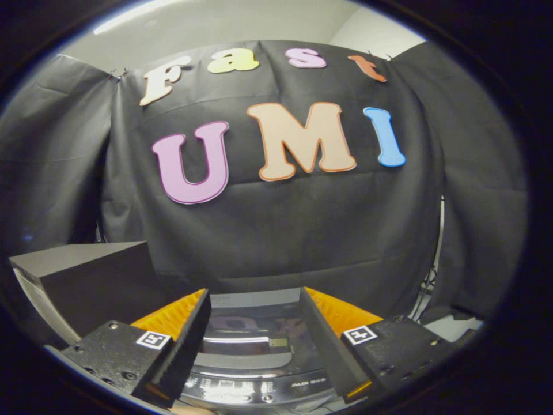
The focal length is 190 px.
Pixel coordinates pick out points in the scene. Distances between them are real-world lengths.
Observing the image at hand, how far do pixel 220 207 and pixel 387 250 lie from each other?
636 millimetres

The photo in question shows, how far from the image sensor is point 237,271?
604 millimetres

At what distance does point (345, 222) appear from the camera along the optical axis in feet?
1.973

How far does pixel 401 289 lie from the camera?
64.1 cm

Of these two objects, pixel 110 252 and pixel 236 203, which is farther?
pixel 236 203

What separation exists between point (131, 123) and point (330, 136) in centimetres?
83.0

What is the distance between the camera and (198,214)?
23.36 inches

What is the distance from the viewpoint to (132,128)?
1.881 ft

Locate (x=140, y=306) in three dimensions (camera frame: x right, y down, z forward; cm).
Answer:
(-27.9, 23.9, 26.6)

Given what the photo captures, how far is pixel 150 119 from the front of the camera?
57.4 centimetres

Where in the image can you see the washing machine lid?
[252, 340]

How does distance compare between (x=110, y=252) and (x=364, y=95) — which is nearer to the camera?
(x=110, y=252)

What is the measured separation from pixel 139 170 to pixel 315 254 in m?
0.756

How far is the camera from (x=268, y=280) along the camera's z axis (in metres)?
0.607

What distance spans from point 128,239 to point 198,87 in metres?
0.776

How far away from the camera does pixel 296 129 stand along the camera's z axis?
0.557 m

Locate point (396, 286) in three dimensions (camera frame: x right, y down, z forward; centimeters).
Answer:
(54.3, 38.5, 63.6)

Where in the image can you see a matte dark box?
(85,276)
